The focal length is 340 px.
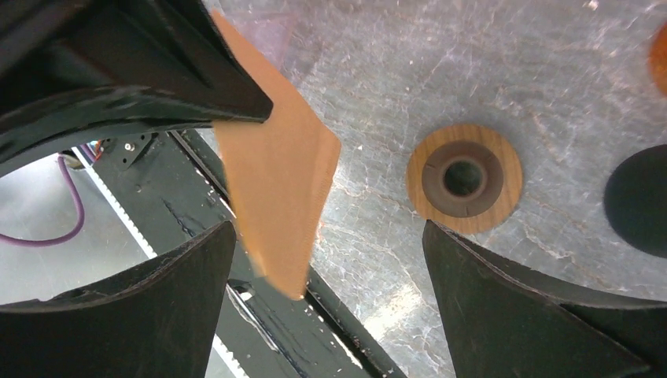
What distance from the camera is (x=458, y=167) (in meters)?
0.298

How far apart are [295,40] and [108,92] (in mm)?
306

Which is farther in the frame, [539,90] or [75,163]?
[75,163]

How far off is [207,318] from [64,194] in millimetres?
484

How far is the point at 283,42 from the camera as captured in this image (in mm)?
373

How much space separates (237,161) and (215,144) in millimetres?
255

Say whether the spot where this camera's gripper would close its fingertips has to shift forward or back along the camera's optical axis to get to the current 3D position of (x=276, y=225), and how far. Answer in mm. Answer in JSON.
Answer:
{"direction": "forward", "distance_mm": 26}

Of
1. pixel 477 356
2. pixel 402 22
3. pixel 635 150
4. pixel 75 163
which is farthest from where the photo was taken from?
pixel 75 163

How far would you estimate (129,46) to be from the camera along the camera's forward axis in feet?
0.378

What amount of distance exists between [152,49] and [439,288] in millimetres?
138

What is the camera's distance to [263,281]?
14.79 inches

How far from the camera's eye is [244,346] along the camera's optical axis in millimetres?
378

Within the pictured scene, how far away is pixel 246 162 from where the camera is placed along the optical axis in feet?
0.543

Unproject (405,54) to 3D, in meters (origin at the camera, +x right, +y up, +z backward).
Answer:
(0.072, 0.133, -0.334)

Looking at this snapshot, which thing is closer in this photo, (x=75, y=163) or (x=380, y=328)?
(x=380, y=328)

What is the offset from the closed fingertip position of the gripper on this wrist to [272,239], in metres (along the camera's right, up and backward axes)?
(-0.028, -0.008, -0.022)

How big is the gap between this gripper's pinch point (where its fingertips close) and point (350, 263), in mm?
208

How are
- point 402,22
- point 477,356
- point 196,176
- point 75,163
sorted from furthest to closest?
point 75,163 > point 196,176 > point 402,22 > point 477,356

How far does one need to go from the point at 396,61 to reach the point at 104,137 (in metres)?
0.281

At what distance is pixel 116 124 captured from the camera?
0.116 metres

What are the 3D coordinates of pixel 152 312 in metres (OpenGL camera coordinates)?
(-0.044, -0.030, -0.082)

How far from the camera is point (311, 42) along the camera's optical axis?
0.363 m

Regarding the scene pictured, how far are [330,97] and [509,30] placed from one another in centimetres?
17.7

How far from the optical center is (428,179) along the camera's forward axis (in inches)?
12.25

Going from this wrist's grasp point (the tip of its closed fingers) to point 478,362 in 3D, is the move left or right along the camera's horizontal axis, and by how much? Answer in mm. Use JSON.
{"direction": "right", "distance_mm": 43}

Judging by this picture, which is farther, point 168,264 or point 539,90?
point 539,90

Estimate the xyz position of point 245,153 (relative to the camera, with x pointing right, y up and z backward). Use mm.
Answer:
(-42, 17, -165)
